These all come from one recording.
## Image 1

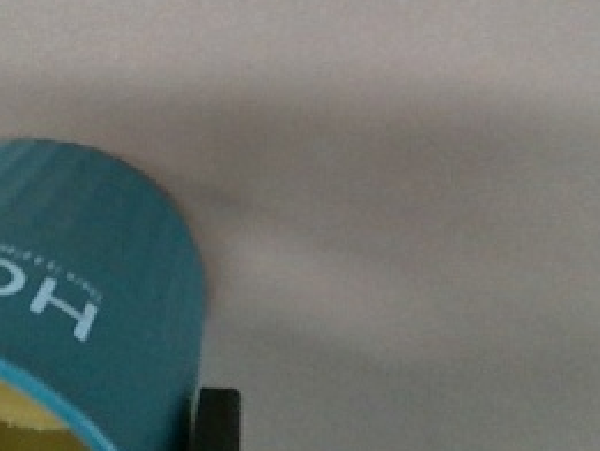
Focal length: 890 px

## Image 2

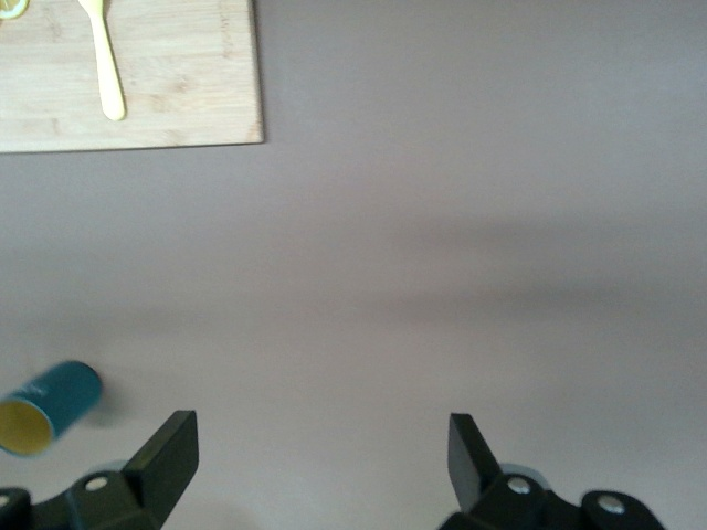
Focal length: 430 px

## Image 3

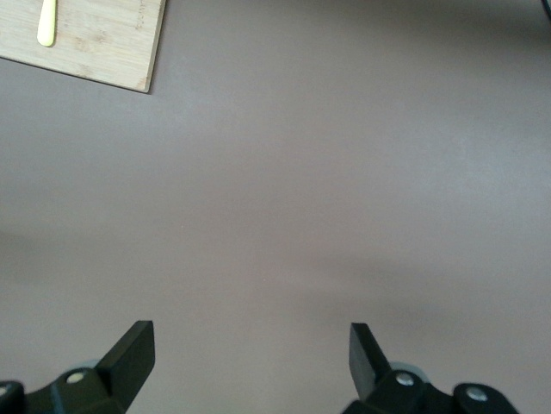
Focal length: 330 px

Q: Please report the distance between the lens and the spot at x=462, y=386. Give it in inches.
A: Looks like 3.9 inches.
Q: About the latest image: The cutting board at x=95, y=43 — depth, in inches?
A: Around 20.7 inches.
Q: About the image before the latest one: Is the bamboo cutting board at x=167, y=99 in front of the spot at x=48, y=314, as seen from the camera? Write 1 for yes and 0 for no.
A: 1
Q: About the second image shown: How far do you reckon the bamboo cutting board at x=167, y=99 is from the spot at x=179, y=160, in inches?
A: My estimate is 2.7 inches.
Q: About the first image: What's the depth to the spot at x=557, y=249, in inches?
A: 8.4 inches.
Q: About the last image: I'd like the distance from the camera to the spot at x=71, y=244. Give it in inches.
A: It's 22.6 inches away.
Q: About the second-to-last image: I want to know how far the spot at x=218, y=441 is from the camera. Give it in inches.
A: About 23.7 inches from the camera.
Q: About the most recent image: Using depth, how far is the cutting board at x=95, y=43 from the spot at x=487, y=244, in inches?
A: approx 29.1 inches
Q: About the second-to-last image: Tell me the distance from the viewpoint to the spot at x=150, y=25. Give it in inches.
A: About 18.2 inches from the camera.
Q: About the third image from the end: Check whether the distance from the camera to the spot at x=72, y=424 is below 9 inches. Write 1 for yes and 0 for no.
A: 1
